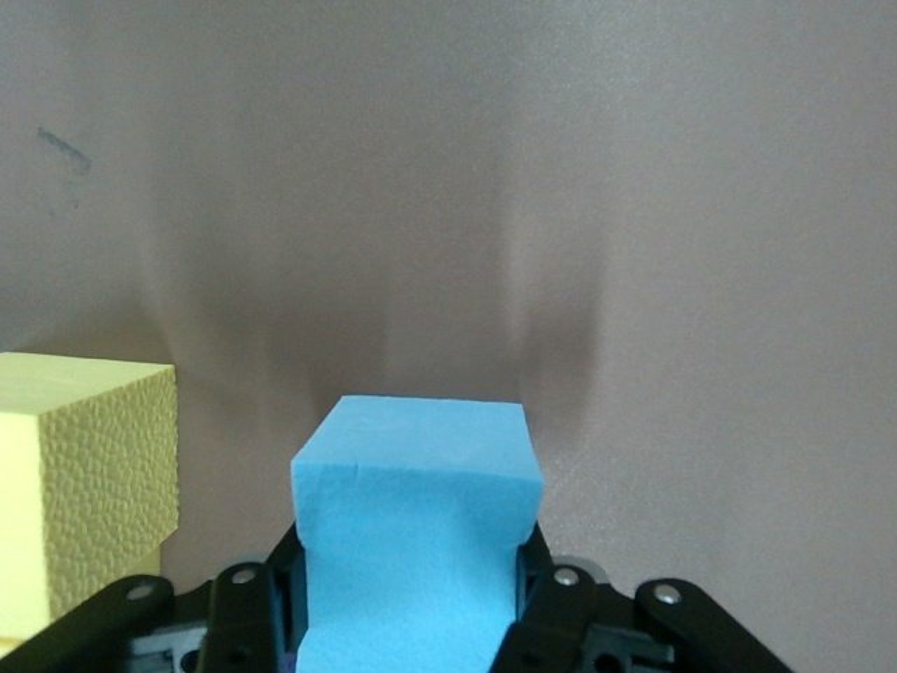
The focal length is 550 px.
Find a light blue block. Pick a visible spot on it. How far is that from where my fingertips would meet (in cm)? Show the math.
Where the fingertips would meet: pixel (418, 548), depth ≈ 16.4 cm
Light blue block: pixel (418, 491), depth ≈ 12.7 cm
Ahead = object depth − fingertip depth = 12.7 − 16.4 = -3.7 cm
Right of the fingertips ≈ 0.2 cm
Down from the fingertips ≈ -2.7 cm
Straight-line distance = √(ahead² + right² + down²) = √((-3.7)² + 0.2² + (-2.7)²) = 4.6 cm
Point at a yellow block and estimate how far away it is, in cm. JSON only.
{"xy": [88, 426], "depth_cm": 14.6}
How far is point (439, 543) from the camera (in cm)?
13.0
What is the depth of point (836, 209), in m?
0.165
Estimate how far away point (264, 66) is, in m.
0.168
